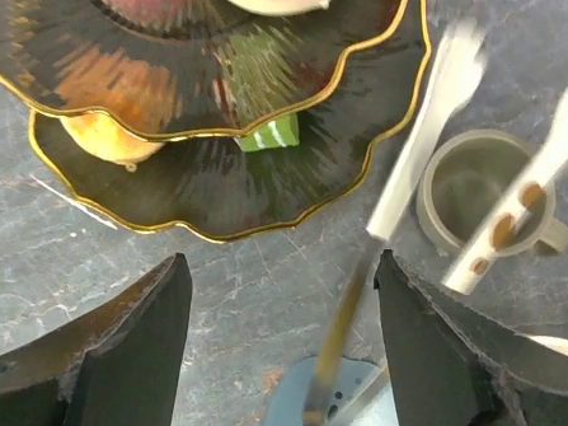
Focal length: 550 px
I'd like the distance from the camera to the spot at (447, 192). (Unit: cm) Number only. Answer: 32.3
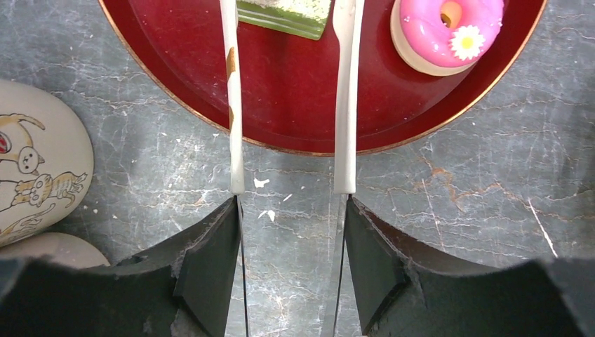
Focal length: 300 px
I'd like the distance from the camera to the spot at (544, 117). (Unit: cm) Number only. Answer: 23.2
